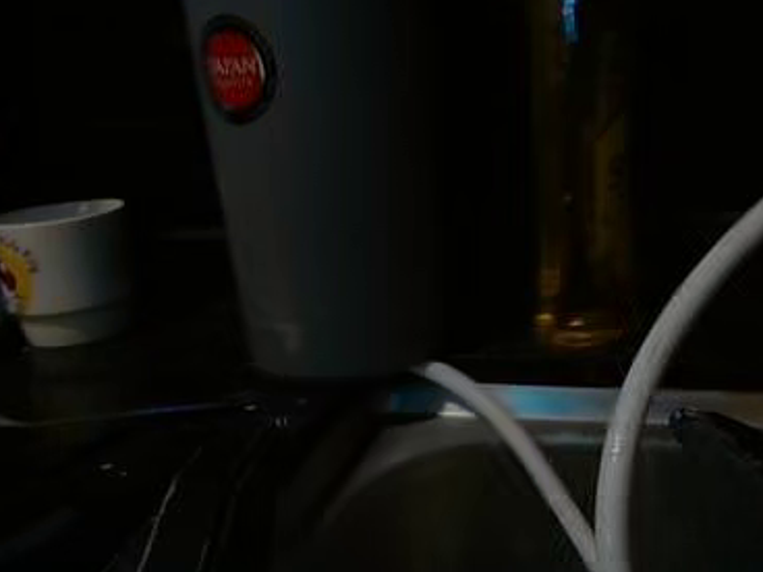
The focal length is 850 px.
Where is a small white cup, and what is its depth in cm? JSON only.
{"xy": [57, 268], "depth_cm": 51.2}
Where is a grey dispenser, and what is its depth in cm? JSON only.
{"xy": [316, 144], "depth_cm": 39.3}
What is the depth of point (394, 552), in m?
0.396
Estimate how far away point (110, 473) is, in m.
0.357
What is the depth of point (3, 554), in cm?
29.7
